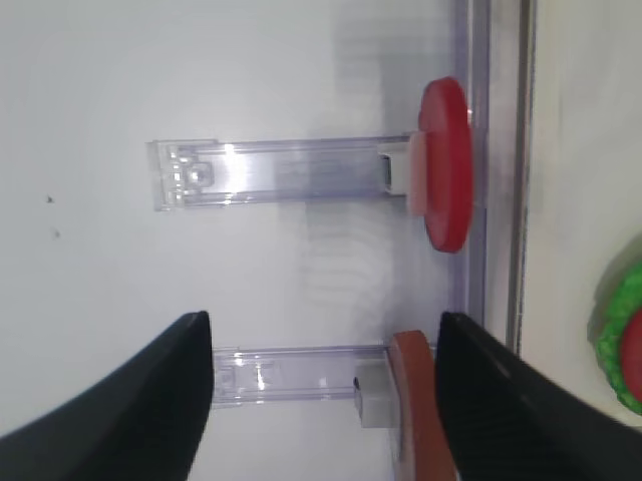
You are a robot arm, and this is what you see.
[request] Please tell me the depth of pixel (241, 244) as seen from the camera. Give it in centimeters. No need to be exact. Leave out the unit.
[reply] 29
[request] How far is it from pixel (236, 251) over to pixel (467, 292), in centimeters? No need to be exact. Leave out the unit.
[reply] 14
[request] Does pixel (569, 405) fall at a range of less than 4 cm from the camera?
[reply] No
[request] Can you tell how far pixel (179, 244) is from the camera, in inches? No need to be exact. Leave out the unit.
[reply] 11
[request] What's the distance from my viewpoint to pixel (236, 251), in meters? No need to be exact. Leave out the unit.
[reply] 0.29
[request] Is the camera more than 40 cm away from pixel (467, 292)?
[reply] No
